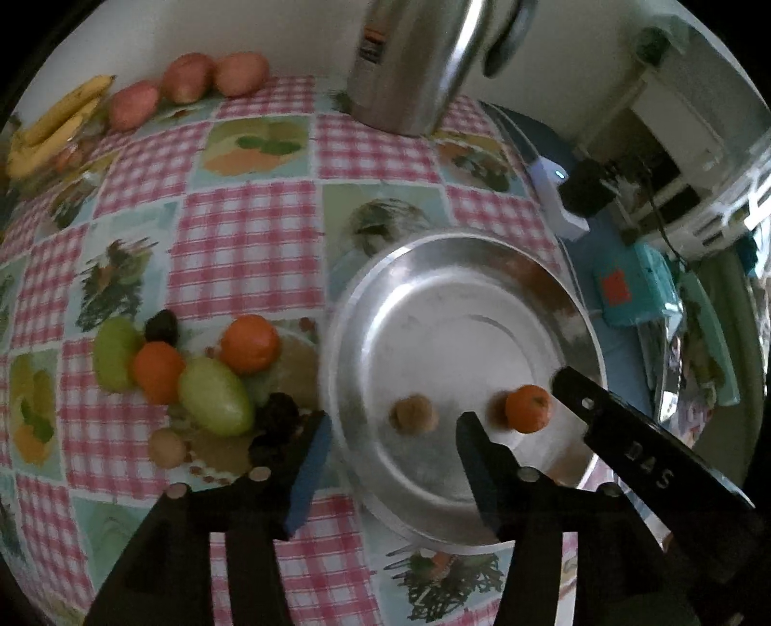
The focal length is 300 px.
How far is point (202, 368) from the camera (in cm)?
13.5
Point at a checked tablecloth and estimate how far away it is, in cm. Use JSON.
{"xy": [245, 241], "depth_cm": 19.8}
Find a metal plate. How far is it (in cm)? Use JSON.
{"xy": [569, 308], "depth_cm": 22.7}
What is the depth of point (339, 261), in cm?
21.3
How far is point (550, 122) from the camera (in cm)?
40.1
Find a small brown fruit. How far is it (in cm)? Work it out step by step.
Location: (414, 414)
Endpoints: (391, 424), (433, 408)
Size in the image = √((433 − 391)² + (424 − 408)²) = 45 px
Physical size ≈ 3.0 cm
Distance = focal length × physical size ÷ size in the image = 300 × 3.0 ÷ 45 = 20.0 cm
